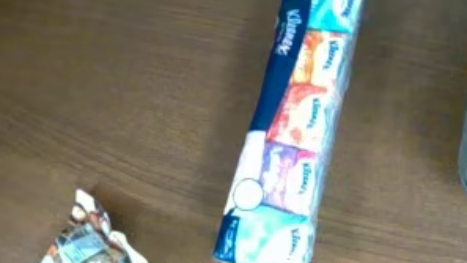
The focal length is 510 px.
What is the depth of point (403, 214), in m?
0.446
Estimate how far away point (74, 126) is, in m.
0.549
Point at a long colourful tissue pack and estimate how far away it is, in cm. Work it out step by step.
Position in the image: (266, 238)
Endpoints: (255, 114), (333, 134)
Span in the image = sqrt((333 - 255)**2 + (134 - 114)**2) = 81 px
True span ~ 6.7 cm
Distance from the camera = focal length * true span / span in the image = 510 * 6.7 / 81 = 42.2 cm
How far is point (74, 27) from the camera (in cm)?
58.8
